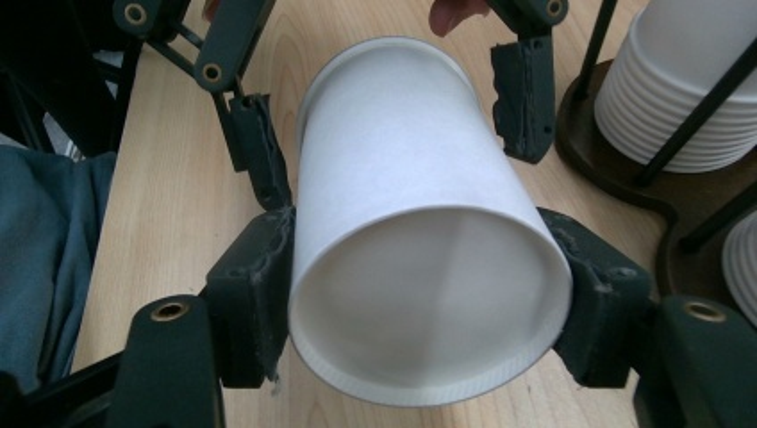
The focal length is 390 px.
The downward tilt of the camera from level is 59 degrees.
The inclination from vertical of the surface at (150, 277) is 90 degrees.
